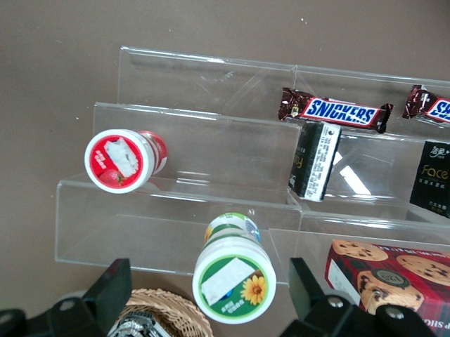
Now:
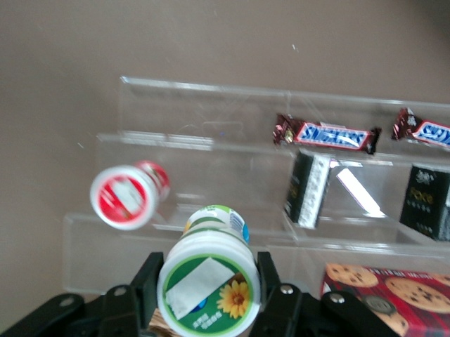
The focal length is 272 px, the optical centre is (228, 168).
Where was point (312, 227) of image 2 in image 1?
[318, 200]
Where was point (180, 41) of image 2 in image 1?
[183, 9]
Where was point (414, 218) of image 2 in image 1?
[426, 197]
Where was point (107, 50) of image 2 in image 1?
[107, 17]
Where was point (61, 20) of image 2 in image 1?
out of view
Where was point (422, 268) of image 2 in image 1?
[435, 247]
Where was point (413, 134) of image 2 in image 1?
[426, 112]
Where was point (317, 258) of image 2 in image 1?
[323, 233]
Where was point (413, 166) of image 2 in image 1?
[426, 142]
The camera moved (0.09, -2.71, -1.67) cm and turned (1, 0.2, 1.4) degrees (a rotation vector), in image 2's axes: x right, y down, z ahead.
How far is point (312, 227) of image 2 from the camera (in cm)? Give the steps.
Match in image 1: (318, 200)
Lens distortion: small
With the camera's turn undone = (318, 200) rotated by (-1, -0.2, -1.4) degrees = (318, 203)
Parallax in y = 203 - 227 = -24 px
Pixels from centre = 203 - 168 = 35 px
Depth = (focal length × move down - pixels from centre × move ahead) / parallax = (272 × (-2.71) - 35 × (-1.67)) / (-24) = (-737.12 - (-58.45)) / (-24) = -678.67 / (-24) = 28.3 cm
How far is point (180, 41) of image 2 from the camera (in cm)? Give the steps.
Match in image 1: (183, 9)
Lens distortion: small
With the camera's turn undone = (183, 9) rotated by (-1, -0.2, -1.4) degrees = (179, 16)
Parallax in y = 16 - 41 = -25 px
Pixels from centre = 16 - 168 = -152 px
Depth = (focal length × move down - pixels from centre × move ahead) / parallax = (272 × (-2.71) - (-152) × (-1.67)) / (-25) = (-737.12 - 253.84) / (-25) = -990.96 / (-25) = 39.6 cm
